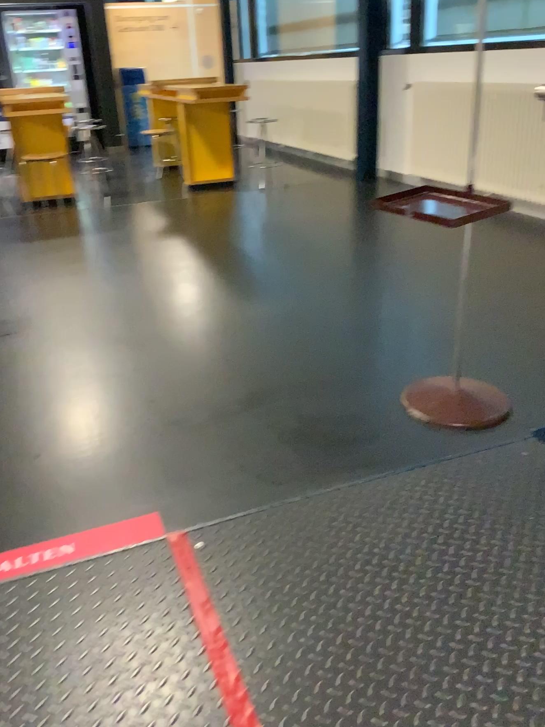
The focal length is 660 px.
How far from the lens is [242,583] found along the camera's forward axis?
150cm

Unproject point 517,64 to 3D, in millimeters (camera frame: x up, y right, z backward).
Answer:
(2007, 1646, -4364)

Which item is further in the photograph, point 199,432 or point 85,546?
point 199,432

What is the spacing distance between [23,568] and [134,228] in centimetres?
349

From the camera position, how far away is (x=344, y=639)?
1343 millimetres

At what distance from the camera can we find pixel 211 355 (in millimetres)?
2647

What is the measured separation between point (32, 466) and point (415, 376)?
1333mm

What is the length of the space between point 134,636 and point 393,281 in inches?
95.7

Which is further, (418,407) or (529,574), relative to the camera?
(418,407)

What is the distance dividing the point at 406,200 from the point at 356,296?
3.96 feet

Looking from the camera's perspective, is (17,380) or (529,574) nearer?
(529,574)

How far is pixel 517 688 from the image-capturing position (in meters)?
1.22

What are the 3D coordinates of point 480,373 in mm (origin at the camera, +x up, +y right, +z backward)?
(-37, 752, -2383)

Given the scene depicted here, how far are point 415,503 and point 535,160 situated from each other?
10.9 ft

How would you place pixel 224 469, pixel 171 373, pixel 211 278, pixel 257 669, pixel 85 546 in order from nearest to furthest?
pixel 257 669 → pixel 85 546 → pixel 224 469 → pixel 171 373 → pixel 211 278

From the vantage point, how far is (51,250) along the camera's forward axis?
4323 mm

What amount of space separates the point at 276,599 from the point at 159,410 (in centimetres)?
96

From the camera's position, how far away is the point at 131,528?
1.70 m

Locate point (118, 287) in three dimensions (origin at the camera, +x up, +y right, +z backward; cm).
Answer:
(41, -82, -351)

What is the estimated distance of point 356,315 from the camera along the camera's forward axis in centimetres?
298

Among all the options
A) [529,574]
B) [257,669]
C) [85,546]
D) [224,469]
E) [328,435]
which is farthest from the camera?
[328,435]

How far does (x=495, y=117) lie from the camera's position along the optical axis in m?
4.56

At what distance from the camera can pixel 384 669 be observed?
4.17 feet
